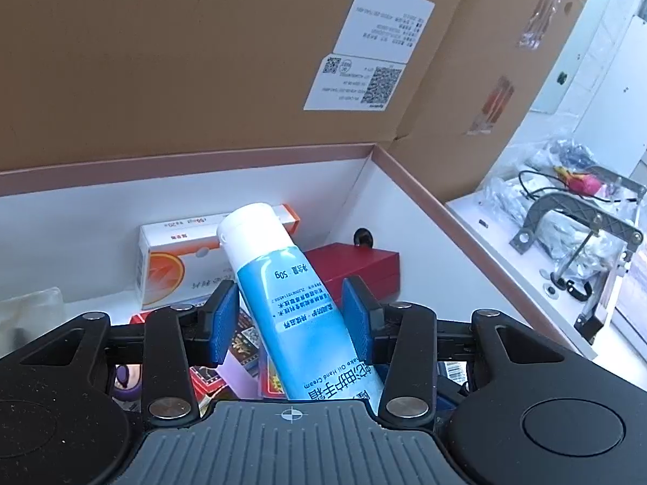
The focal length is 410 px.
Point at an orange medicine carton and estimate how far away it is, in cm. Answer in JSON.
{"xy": [170, 265], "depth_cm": 24.5}
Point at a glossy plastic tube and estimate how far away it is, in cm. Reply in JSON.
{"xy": [300, 313], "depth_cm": 13.9}
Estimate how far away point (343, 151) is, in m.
0.30
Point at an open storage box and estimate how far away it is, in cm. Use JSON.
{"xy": [408, 183], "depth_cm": 29.6}
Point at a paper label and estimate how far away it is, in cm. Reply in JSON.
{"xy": [367, 54], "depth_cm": 24.7}
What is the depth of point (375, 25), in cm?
23.2
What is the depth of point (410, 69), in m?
0.28
